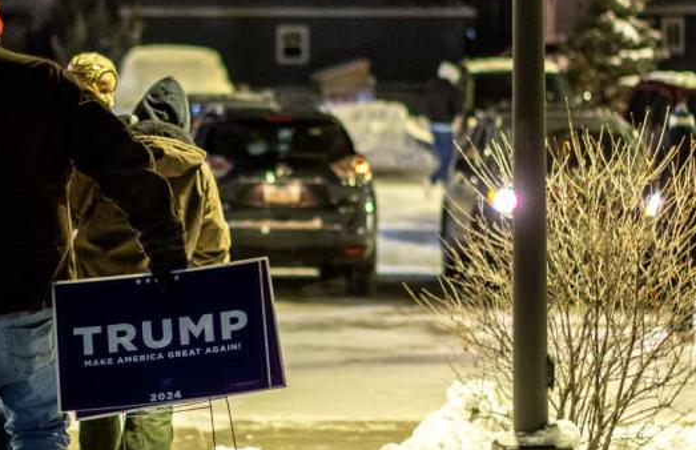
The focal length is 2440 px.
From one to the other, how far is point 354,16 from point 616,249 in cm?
6109

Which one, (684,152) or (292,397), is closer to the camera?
(292,397)

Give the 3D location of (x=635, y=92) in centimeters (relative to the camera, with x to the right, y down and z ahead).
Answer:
(444, -205, 3804)

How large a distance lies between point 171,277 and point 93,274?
195 centimetres

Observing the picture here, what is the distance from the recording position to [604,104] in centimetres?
5010

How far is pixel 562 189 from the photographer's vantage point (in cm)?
1104

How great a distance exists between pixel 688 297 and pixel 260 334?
11.3ft

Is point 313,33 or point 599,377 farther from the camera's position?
point 313,33

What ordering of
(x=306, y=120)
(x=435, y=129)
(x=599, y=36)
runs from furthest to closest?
(x=599, y=36) → (x=435, y=129) → (x=306, y=120)

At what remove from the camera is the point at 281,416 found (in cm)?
1313

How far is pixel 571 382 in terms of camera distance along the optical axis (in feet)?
35.4

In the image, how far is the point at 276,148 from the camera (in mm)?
20561

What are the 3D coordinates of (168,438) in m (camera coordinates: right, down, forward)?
(-0.72, 0.85, 9.71)

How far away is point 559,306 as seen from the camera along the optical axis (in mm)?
10977

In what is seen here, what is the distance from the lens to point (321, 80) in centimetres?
6897

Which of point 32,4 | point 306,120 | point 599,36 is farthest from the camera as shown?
point 32,4

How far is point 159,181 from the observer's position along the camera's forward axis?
745cm

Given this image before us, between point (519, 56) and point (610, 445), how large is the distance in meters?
1.98

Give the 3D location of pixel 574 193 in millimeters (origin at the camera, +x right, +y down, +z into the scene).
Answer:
(1011, -139, 10975)

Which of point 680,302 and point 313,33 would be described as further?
point 313,33

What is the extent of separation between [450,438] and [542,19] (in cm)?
202

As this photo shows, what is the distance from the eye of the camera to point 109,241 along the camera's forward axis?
31.0ft

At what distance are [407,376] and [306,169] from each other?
5.45 metres
